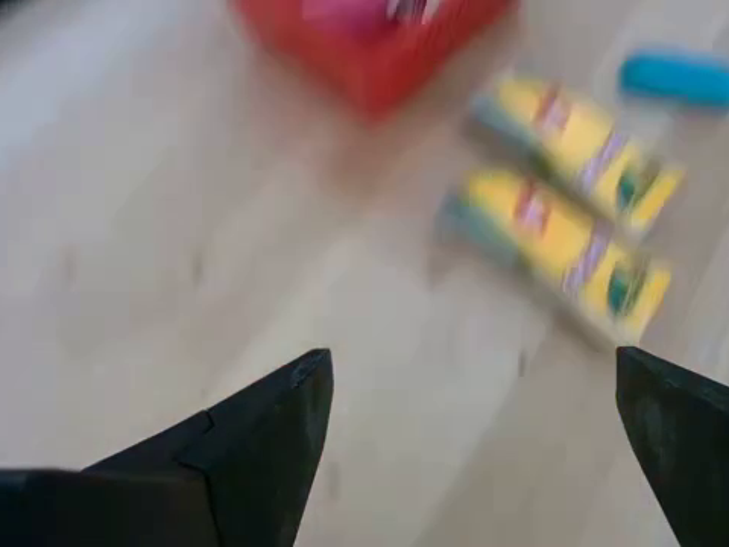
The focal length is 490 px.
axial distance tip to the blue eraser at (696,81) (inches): 6.3
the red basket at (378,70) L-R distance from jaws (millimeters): left by 28
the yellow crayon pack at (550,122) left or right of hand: right
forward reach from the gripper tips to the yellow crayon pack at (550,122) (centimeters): 12.3
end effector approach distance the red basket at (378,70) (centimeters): 10.9
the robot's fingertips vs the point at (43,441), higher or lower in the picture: higher
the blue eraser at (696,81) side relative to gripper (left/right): right
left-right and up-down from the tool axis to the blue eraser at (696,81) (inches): right by 4.8, up by 2.6
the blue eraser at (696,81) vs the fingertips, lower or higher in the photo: higher
